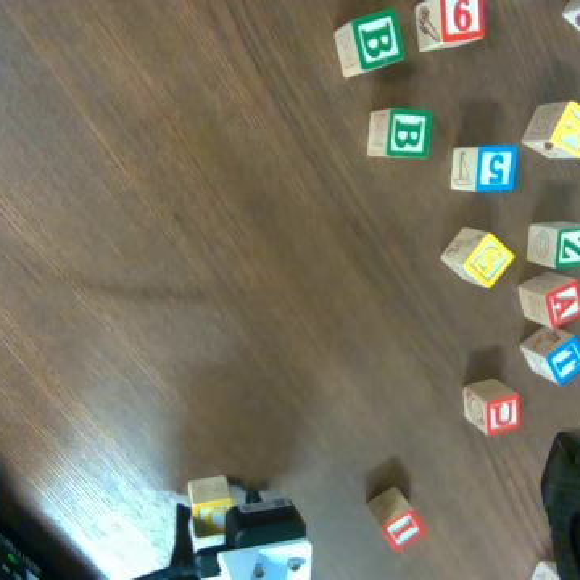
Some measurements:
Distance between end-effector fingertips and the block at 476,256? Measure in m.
Approximately 0.322 m.
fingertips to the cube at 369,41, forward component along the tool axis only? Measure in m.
I'd say 0.284 m.
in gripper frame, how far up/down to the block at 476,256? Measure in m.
The TCP, moving up or down in the tool frame to center on the block at 476,256, needs to go 0.068 m down.
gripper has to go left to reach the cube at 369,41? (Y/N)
N.
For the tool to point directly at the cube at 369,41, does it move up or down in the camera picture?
It has to go up to point at the cube at 369,41.
